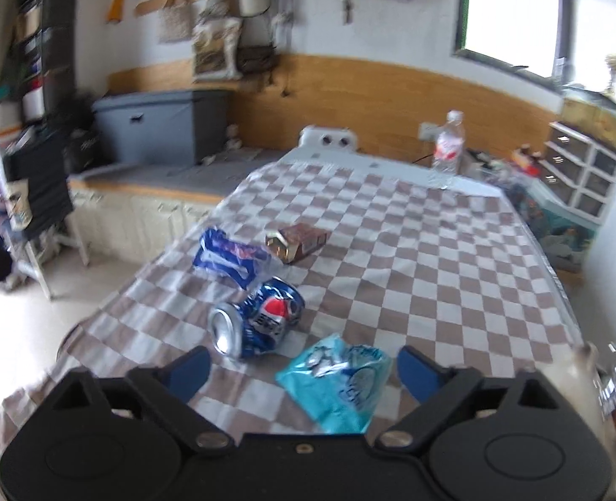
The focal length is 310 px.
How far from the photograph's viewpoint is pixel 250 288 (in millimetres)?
404

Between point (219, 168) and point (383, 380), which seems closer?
point (383, 380)

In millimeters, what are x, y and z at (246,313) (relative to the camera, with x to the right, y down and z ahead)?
(-63, 65, 316)

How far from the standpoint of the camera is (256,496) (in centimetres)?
3.9

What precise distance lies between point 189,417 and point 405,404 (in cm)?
27.5

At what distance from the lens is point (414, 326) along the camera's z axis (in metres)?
0.37

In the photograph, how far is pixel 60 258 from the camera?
5.232ft

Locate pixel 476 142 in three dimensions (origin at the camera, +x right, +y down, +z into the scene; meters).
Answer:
(0.826, -0.545, 1.329)

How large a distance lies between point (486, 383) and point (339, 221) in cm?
51.5

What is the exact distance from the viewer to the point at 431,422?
0.06m

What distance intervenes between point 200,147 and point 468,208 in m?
1.23

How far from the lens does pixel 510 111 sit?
3.924 feet

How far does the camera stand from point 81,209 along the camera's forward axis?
1.50 metres

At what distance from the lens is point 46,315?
1.20m

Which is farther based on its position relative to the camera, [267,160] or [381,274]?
[267,160]

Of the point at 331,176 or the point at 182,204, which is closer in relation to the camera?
the point at 331,176

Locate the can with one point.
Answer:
(258, 321)

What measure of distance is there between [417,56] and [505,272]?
1.21 meters

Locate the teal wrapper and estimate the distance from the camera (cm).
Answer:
(338, 380), 25.3 cm
